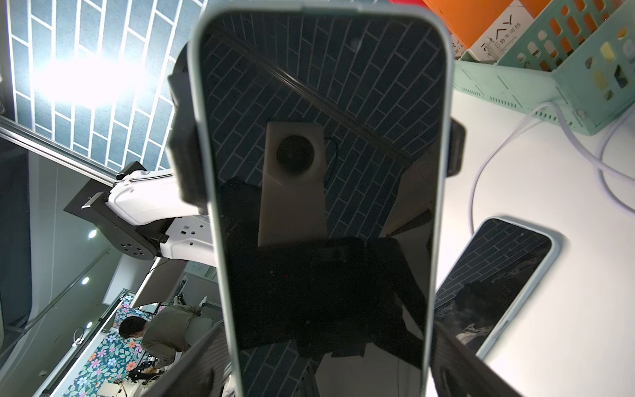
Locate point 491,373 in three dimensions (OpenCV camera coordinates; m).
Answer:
(0.052, 0.047, 0.066)

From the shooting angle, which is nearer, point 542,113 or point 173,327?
point 542,113

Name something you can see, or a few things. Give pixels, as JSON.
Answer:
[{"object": "grey-cased phone", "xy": [319, 172]}]

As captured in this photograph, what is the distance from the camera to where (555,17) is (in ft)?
0.803

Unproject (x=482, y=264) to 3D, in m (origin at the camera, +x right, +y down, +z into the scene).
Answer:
(0.185, 0.064, 0.251)

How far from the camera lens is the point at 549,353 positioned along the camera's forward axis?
0.187 m

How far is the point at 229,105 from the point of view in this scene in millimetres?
62

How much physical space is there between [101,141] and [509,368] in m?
0.889

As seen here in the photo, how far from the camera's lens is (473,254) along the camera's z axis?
0.264 meters

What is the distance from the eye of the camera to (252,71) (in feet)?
0.202

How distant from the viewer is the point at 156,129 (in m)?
0.562

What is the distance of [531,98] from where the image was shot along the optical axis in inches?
10.01

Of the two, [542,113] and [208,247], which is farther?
[208,247]

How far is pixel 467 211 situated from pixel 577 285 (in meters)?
0.131

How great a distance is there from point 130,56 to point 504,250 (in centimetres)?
73.7

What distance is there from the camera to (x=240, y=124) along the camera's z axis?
0.210 ft

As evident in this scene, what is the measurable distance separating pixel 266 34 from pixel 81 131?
2.618 feet

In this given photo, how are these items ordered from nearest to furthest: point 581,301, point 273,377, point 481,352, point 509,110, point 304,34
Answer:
point 304,34 < point 273,377 < point 581,301 < point 481,352 < point 509,110
